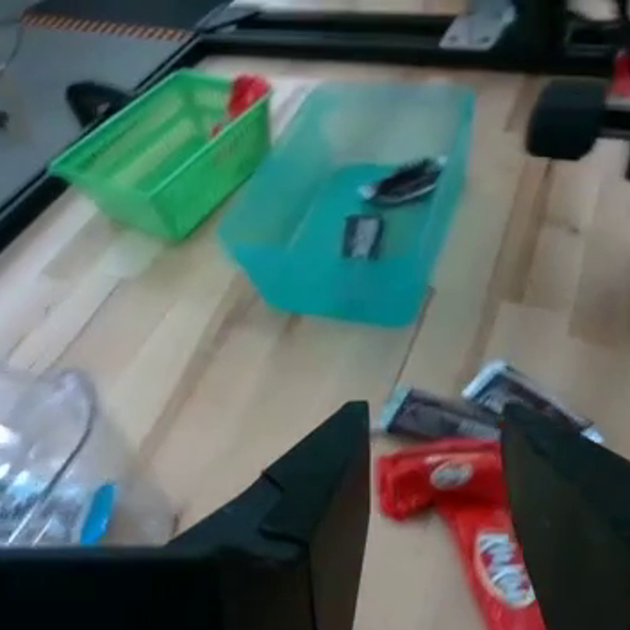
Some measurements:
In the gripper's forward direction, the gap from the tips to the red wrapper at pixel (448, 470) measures 13.9 centimeters.
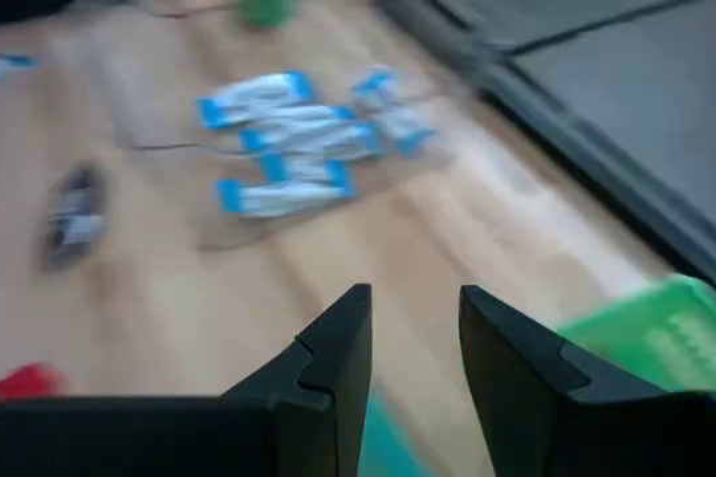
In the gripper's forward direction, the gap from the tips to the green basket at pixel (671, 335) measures 11.5 centimeters.
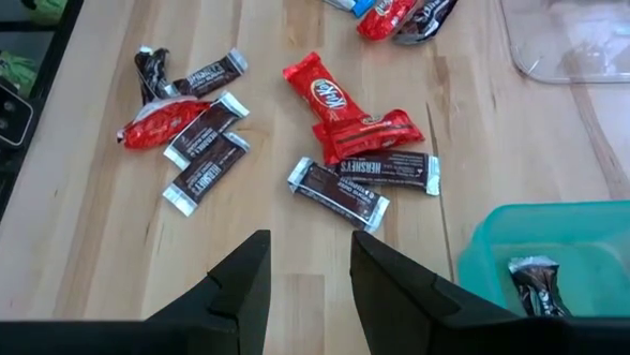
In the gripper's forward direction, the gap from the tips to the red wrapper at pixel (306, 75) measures 22.2 centimeters.
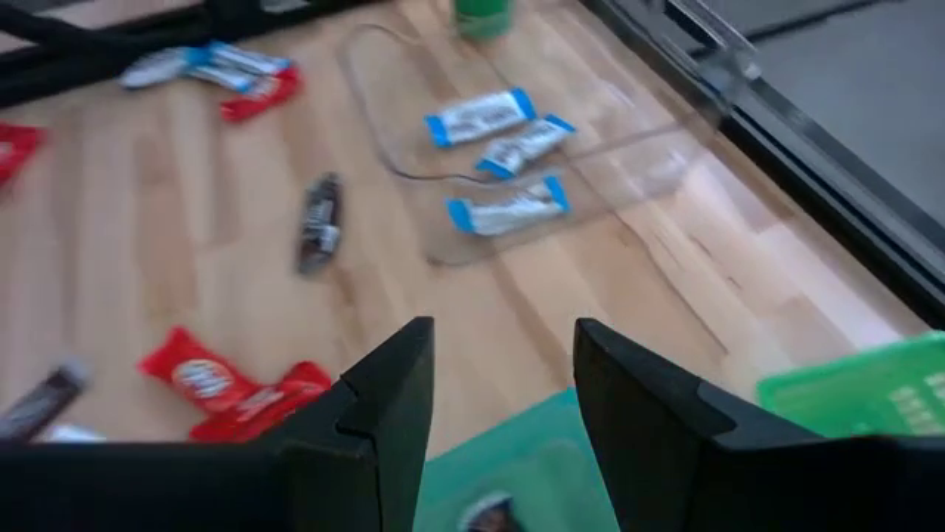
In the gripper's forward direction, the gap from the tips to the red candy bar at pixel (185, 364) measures 16.7 centimeters.
